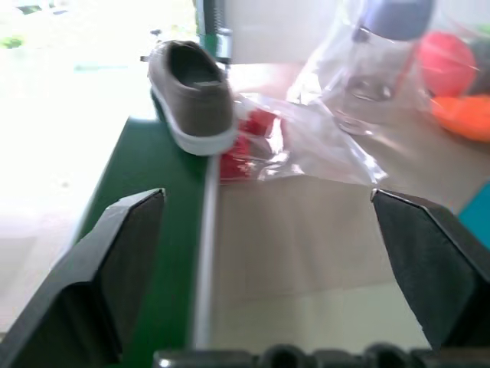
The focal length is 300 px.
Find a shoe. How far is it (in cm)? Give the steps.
Position in the image: (192, 92)
Endpoints: (169, 41), (220, 153)
Apparent size = √((220 − 169)² + (153 − 41)²) = 123 px
True size ≈ 9.3 cm
Depth = focal length × true size / apparent size = 300 × 9.3 / 123 = 22.7 cm
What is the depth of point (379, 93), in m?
0.32
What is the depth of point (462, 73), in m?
0.33
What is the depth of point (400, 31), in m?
0.28
